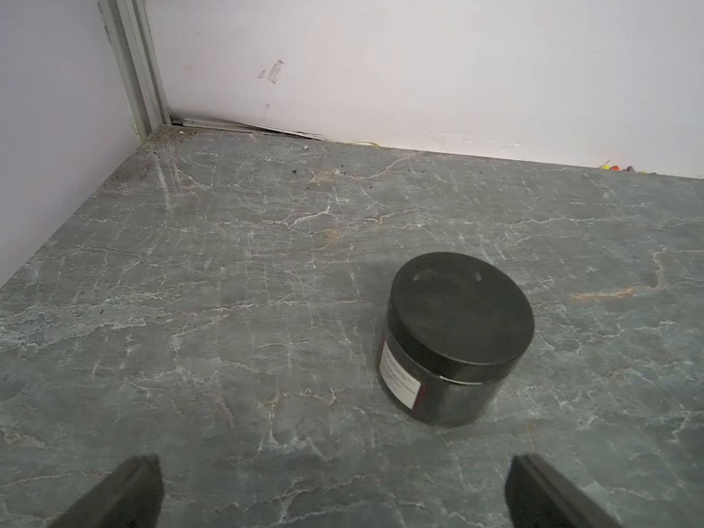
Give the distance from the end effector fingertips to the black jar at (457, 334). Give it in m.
0.097 metres

